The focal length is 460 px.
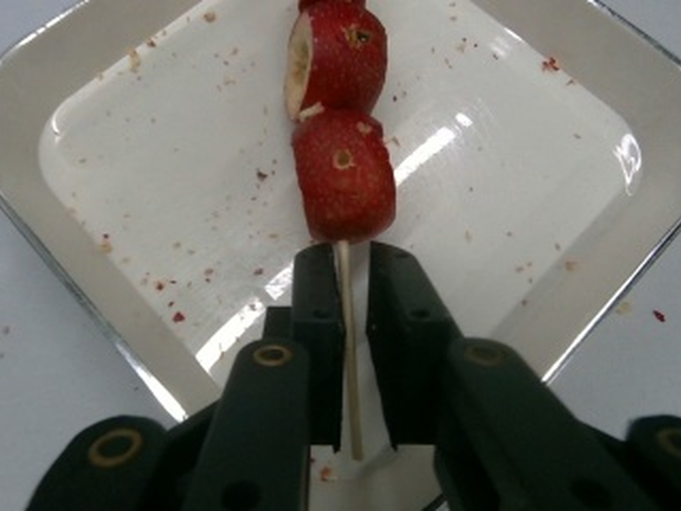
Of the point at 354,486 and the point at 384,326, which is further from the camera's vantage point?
the point at 354,486

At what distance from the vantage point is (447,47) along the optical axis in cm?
14.3

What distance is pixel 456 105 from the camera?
138 mm

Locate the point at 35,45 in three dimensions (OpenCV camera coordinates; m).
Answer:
(-0.082, -0.056, 0.116)

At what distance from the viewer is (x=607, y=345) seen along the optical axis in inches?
4.86

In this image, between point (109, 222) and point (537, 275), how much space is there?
0.11 meters

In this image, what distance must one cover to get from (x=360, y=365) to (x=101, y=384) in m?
0.07

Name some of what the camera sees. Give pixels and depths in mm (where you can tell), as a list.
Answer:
- tray floor [171, 192]: 123 mm
- slices [341, 128]: 88 mm
- thin stick [347, 352]

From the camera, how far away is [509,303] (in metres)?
0.12

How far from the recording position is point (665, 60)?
0.13 metres

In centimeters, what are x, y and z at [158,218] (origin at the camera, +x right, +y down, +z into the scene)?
(-4.9, -1.0, 12.0)

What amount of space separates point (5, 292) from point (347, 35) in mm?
107

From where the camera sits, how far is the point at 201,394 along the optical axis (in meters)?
0.10

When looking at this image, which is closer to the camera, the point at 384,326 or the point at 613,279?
the point at 384,326

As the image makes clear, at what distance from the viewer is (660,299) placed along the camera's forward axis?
5.06 inches

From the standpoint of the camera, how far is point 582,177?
13.4 centimetres

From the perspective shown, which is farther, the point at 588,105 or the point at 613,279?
the point at 588,105

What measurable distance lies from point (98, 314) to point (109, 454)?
0.168ft
